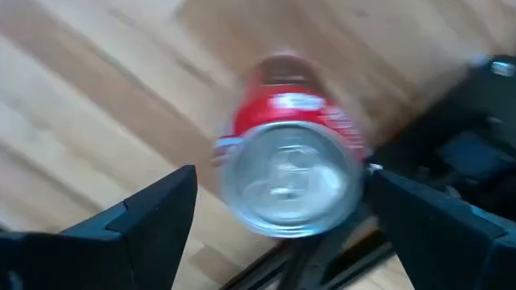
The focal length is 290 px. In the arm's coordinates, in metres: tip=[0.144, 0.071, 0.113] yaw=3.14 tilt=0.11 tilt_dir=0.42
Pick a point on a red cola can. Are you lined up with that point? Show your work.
Red cola can: at (289, 153)
Spot straight below the gripper: (292, 178)
Gap right in the image ≈ -0.001 m
Gap up in the image ≈ 0.010 m
Image right, in the arm's axes = (cos(yaw), sin(yaw)) = (cos(3.14), sin(3.14)) = (-1.000, 0.002)
Image up, in the arm's axes = (-sin(yaw), cos(yaw)) = (-0.002, -1.000)
Move = gap right × image right + gap up × image up = -0.001 × (-1.000, 0.002) + 0.010 × (-0.002, -1.000) = (0.001, -0.010) m
Target = tip + move = (0.144, 0.071) + (0.001, -0.010) = (0.145, 0.061) m
Length of the move = √(0.001² + (-0.010)²) = 0.010 m
Lined up (within 0.02 m)? 0.010 < 0.02, so yes
